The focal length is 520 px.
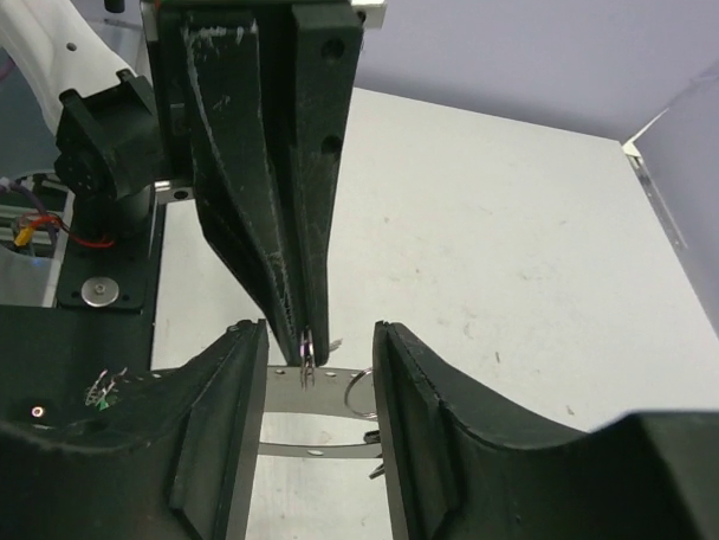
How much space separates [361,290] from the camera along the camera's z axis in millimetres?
533

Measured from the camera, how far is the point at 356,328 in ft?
1.66

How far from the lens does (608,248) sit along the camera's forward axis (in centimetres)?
71.8

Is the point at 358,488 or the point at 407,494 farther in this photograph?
the point at 358,488

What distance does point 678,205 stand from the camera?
32.55 inches

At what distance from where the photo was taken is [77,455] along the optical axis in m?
0.04

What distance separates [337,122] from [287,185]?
1.07 inches

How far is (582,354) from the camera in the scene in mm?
598

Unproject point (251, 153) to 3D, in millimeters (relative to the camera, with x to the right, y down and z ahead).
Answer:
(-35, -38, 165)

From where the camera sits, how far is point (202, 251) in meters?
0.49

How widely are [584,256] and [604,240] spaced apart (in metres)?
0.06

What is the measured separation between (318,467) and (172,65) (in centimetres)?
35.1

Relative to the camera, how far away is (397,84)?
0.74 m

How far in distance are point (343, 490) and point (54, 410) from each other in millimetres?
234

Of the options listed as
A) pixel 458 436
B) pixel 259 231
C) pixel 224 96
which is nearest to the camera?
pixel 458 436

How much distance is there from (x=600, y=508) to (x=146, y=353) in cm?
43.0

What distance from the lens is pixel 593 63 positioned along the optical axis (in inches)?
29.33

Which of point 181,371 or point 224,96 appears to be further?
point 224,96

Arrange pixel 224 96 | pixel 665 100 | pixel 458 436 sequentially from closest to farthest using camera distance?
pixel 458 436, pixel 224 96, pixel 665 100

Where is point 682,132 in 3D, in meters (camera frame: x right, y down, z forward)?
(0.502, -0.214, 0.819)

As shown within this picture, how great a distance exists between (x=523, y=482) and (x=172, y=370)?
0.41 metres

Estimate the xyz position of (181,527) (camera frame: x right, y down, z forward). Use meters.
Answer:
(-0.025, 0.036, 0.070)
